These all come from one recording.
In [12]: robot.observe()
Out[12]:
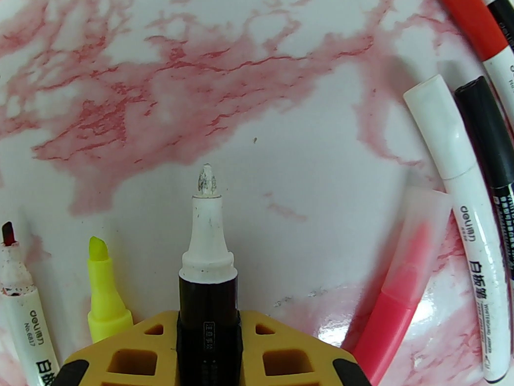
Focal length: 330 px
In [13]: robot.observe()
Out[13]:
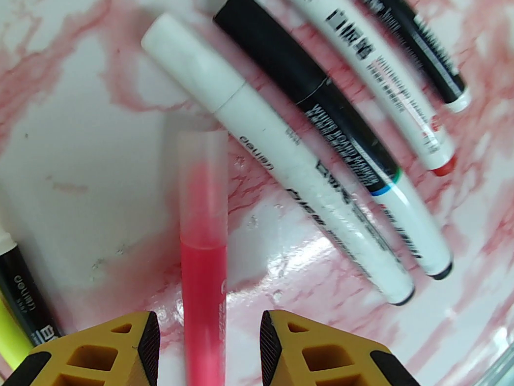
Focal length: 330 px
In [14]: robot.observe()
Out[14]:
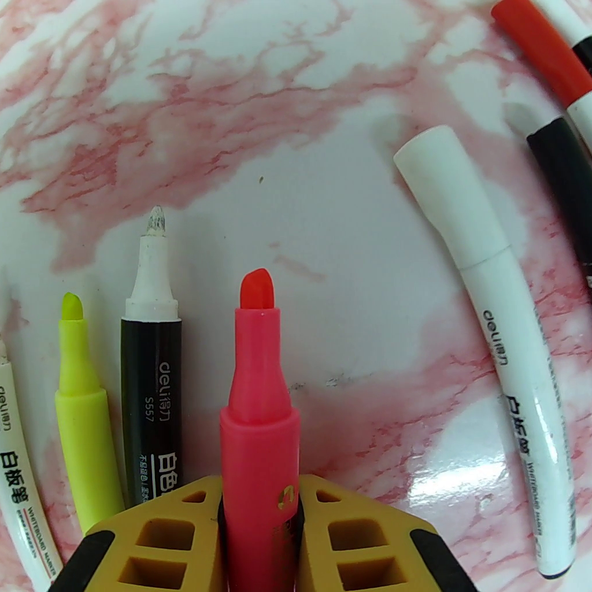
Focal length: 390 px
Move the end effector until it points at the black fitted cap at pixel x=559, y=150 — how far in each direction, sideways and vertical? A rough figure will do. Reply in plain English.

8 centimetres to the right and 8 centimetres up, then it's aligned.

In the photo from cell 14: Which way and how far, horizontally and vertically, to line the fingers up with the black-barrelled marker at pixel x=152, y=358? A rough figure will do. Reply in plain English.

It needs 2 centimetres to the left and 3 centimetres up.

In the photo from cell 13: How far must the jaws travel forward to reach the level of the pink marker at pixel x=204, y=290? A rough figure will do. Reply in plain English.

Something like 1 centimetre.

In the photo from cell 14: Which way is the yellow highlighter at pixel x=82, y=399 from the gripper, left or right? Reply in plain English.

left

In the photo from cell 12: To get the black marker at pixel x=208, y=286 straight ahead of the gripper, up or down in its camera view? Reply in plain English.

That's a move up.

